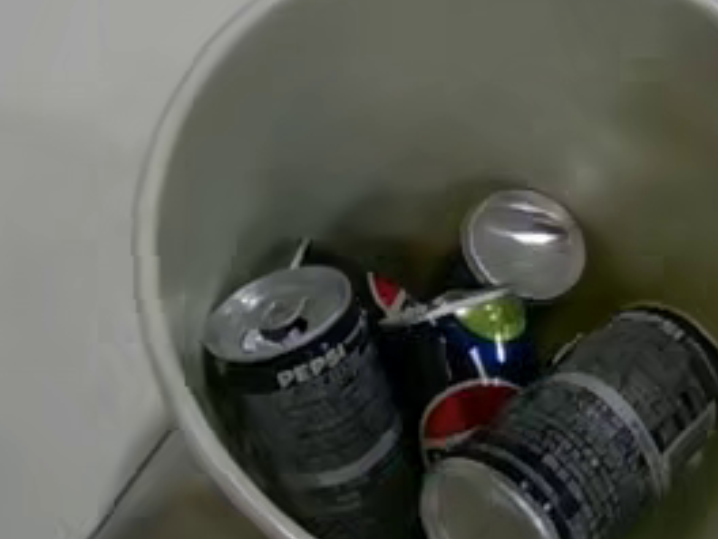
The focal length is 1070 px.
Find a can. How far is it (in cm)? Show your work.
Position in the image: (572, 464)
Edge pixels: (523, 396), (640, 513)
Size in the image = sqrt((640 - 523)^2 + (513 - 396)^2) = 165 px
Physical size ≈ 4.8 cm
Depth = focal length * physical size / size in the image = 1070 * 4.8 / 165 = 31.1 cm
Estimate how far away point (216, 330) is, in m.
0.332
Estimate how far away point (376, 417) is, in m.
0.335
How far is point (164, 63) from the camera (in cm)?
55.8
